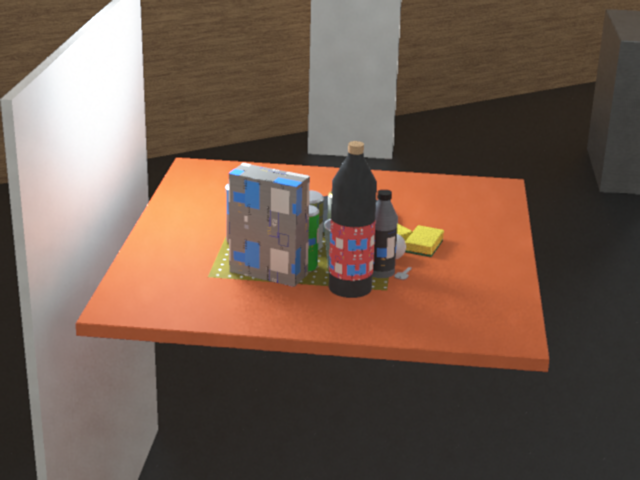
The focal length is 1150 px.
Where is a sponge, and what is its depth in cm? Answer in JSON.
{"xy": [424, 241], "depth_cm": 248.7}
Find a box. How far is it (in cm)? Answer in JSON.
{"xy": [268, 224], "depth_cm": 230.6}
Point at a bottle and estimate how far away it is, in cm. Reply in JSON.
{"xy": [385, 236], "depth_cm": 234.3}
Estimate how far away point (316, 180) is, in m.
2.86
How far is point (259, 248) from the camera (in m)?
2.34
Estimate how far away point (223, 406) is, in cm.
347.1
